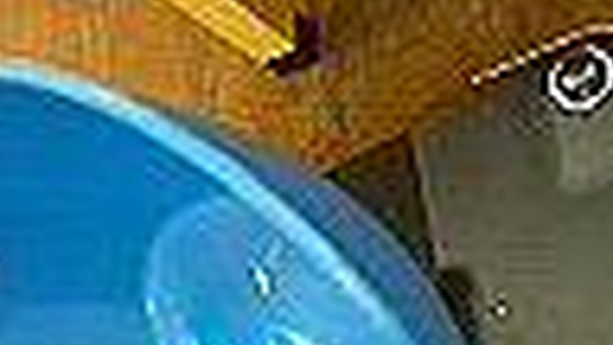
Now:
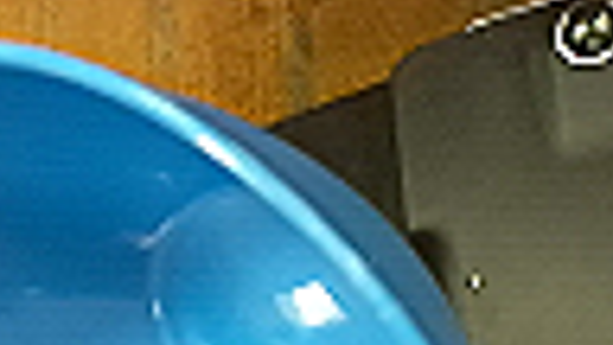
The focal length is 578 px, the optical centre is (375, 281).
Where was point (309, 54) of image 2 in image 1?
[342, 124]
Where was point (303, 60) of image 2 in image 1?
[338, 131]
